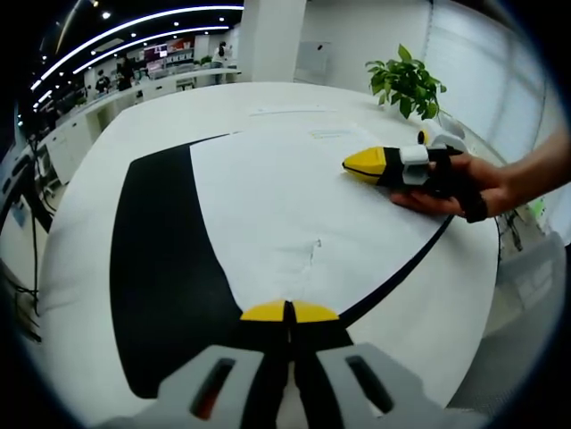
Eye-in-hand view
Prompt: Is it the case that the surface at [437, 133] is closer to the camera than the surface at [179, 273]?
Response: Nope

Prompt: The surface at [202, 343] and the surface at [361, 173]: which of them is farther from the lens?
Response: The surface at [361, 173], it's more distant.

Prompt: Check whether the surface at [337, 288] lies at a greater depth than the surface at [257, 191].
Response: Nope

Prompt: Find the distance between the surface at [260, 272] and the camera. Use centimetres.
Response: I'd estimate 13.6 centimetres.

Prompt: how far the surface at [179, 273] from the surface at [337, 288]
Use centimetres.
Response: About 12.3 centimetres.

Prompt: If I drew a straight line from the surface at [202, 343] to the surface at [257, 191], how long would it be, in centimetres?
Response: Just about 15.2 centimetres.

